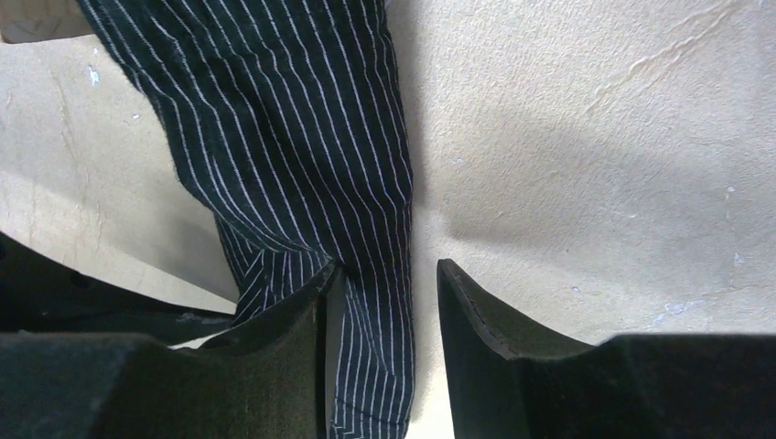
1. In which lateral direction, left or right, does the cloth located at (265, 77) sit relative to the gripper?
left
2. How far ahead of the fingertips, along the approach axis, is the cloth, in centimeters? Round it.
3
